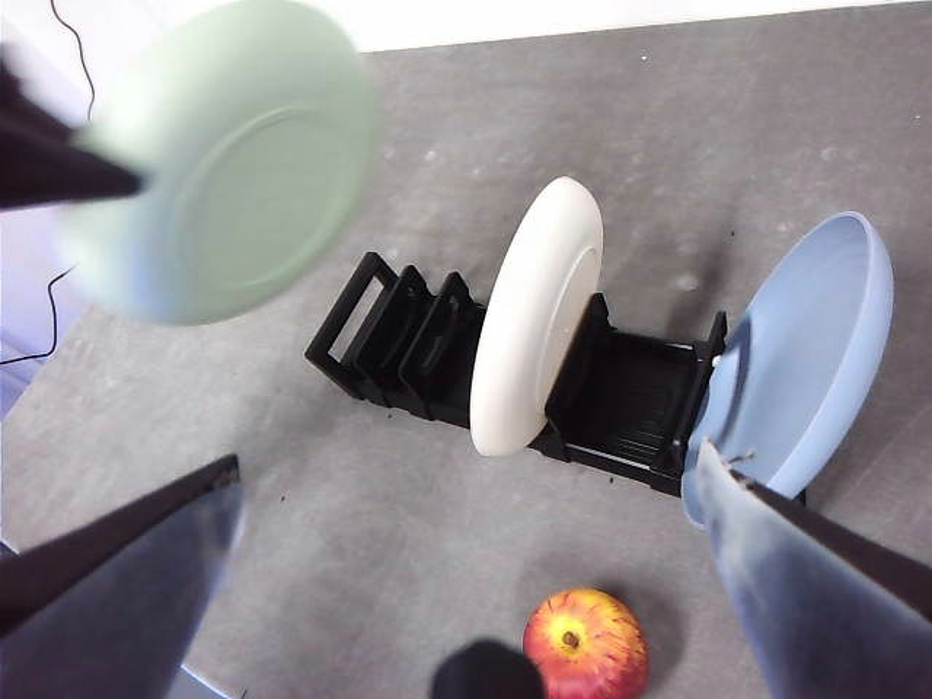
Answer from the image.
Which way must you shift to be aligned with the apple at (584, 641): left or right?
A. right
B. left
A.
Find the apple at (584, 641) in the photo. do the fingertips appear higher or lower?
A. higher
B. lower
A.
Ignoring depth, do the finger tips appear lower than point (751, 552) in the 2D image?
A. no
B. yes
A.
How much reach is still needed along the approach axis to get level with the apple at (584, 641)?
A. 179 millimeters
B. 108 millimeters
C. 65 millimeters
A.
